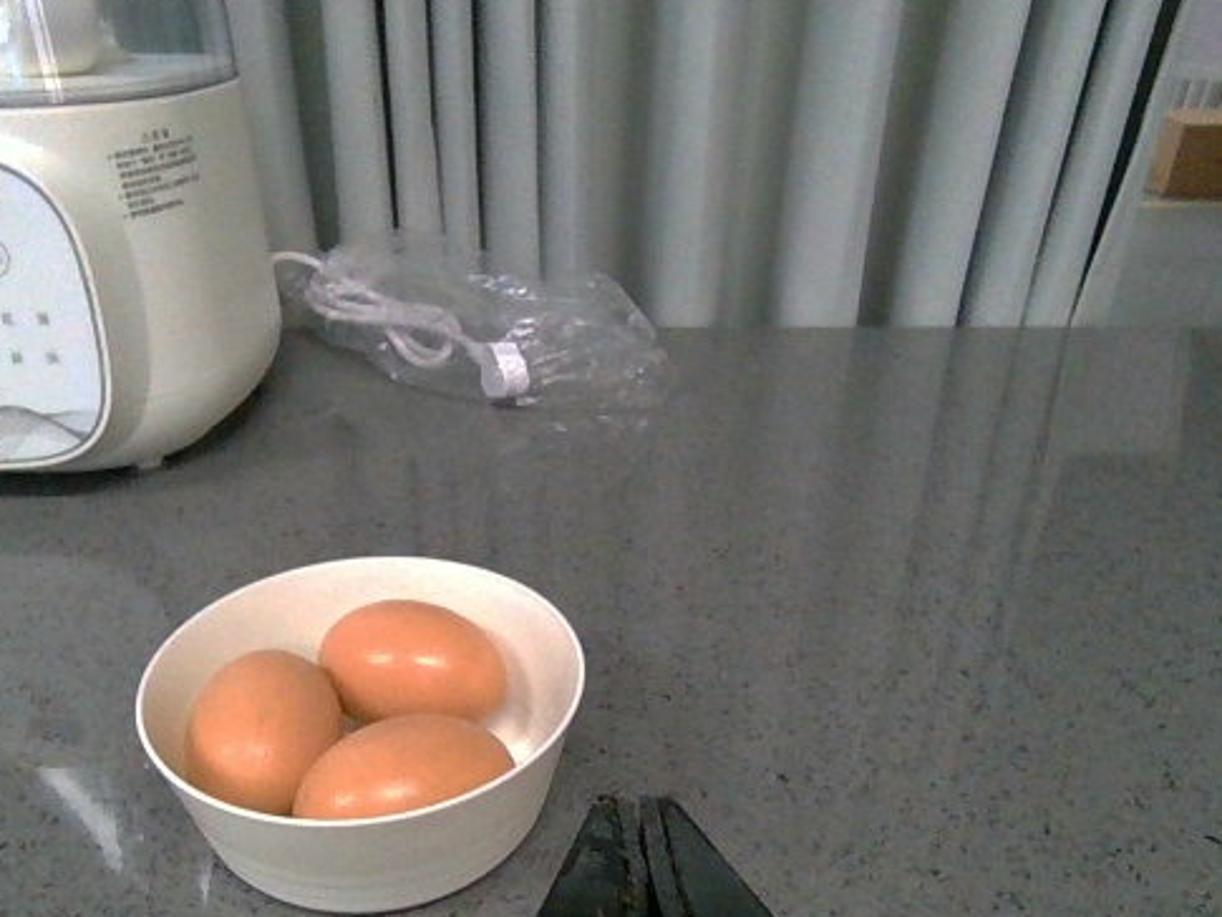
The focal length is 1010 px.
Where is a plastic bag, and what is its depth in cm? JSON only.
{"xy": [444, 323], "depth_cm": 58.9}
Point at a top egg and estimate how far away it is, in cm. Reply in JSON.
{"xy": [401, 656], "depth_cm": 28.3}
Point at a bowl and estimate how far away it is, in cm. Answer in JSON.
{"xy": [394, 862], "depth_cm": 23.2}
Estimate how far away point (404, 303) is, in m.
0.61
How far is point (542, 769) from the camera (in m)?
0.25
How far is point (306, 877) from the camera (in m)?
0.24
